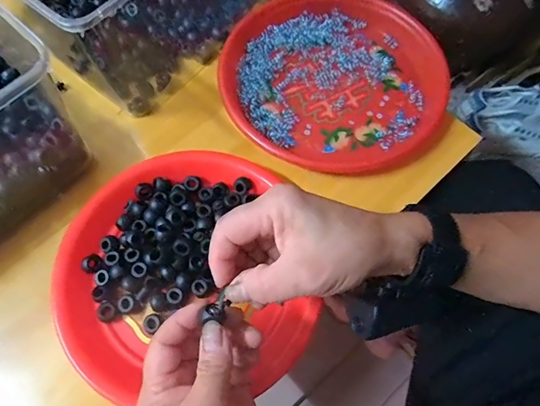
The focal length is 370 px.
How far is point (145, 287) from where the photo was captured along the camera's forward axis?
1.066 feet

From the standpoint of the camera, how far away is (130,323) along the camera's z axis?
32.5 cm

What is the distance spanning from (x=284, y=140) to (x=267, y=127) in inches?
0.96

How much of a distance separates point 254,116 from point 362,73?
13.8 centimetres

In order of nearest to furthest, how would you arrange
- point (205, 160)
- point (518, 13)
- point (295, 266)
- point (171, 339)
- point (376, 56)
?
point (295, 266) → point (171, 339) → point (205, 160) → point (376, 56) → point (518, 13)

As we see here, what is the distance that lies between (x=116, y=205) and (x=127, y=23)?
0.23 metres

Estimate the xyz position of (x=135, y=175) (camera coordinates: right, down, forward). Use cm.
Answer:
(-13.1, -2.6, 35.9)

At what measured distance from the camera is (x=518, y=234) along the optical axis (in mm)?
271

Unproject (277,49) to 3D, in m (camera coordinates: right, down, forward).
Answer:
(0.007, -0.180, 0.451)

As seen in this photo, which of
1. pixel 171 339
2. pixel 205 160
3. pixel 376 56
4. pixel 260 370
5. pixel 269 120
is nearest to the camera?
pixel 171 339

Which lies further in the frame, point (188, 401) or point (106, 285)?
point (106, 285)

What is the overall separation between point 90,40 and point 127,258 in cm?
26.2

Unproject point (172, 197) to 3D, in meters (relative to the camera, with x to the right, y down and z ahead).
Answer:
(-0.094, -0.005, 0.353)

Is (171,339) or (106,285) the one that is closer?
(171,339)

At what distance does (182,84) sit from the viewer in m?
0.44

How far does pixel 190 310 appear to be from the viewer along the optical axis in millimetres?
248

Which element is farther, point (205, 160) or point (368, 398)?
point (368, 398)

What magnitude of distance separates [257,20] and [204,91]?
10.6 cm

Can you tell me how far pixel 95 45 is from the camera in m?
0.43

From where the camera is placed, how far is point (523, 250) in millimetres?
271

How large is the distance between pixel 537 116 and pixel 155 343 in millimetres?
978

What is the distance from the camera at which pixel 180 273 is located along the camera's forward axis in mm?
327

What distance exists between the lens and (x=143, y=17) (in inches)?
17.42
